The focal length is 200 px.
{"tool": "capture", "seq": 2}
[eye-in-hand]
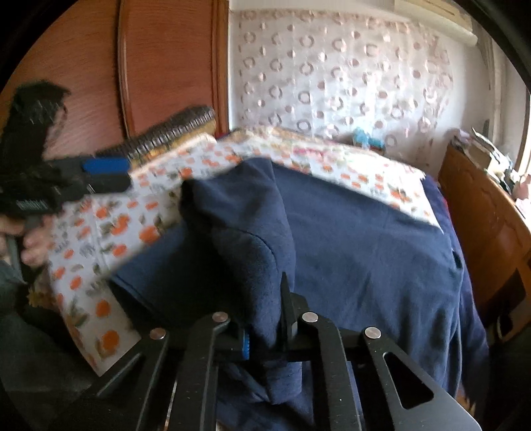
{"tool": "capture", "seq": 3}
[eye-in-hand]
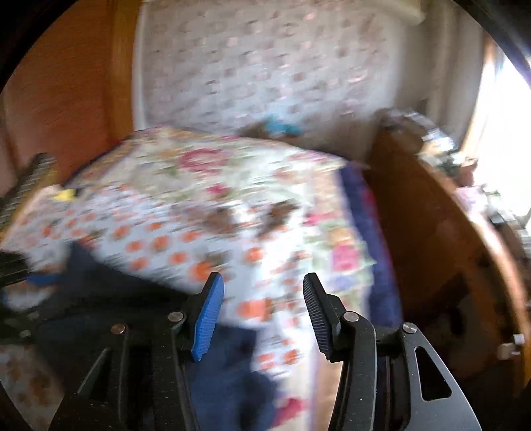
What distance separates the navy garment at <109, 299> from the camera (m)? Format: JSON {"answer_m": 0.20}
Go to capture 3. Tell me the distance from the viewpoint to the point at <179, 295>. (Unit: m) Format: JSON {"answer_m": 0.23}
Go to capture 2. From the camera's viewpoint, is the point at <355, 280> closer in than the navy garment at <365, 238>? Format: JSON {"answer": true}
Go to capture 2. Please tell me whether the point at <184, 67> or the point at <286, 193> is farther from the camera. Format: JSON {"answer": "point at <184, 67>"}
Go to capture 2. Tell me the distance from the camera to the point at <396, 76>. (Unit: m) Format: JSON {"answer_m": 1.21}
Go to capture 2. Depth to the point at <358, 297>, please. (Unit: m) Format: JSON {"answer_m": 0.17}
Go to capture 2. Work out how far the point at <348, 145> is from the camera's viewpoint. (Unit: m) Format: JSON {"answer_m": 1.84}
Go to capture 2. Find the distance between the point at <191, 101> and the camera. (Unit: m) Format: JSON {"answer_m": 0.99}
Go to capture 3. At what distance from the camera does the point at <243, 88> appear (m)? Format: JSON {"answer_m": 1.56}
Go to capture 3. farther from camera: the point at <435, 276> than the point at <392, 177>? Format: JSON {"answer": false}
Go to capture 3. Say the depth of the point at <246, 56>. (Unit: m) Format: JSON {"answer_m": 1.34}
